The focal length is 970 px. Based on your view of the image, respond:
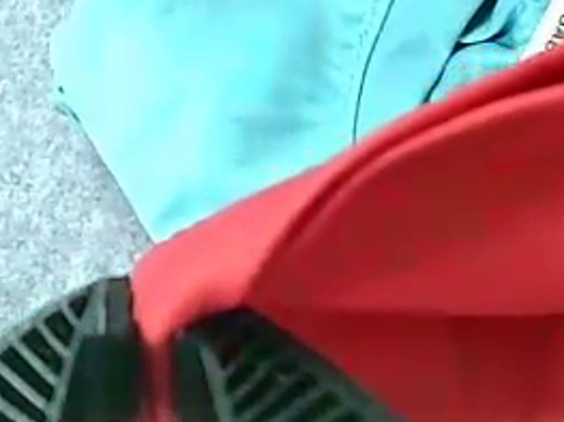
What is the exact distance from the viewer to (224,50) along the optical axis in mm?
264

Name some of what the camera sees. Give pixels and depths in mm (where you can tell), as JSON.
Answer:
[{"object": "teal shirt", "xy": [294, 9], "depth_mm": 265}, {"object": "red shirt", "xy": [552, 204]}]

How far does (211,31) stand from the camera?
0.27m

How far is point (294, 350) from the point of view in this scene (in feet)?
0.37

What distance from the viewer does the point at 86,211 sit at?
13.05 inches

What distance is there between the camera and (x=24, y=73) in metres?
0.37

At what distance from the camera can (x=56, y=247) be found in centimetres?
33.4

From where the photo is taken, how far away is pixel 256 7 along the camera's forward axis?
0.27 metres

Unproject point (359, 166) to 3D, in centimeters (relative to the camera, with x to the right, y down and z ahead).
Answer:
(0.9, -0.6, 11.9)

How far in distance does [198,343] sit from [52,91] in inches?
10.27

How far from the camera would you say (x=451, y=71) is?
25.2 cm

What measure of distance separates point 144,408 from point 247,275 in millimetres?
21

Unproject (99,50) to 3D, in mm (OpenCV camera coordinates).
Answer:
(-55, -49, 289)
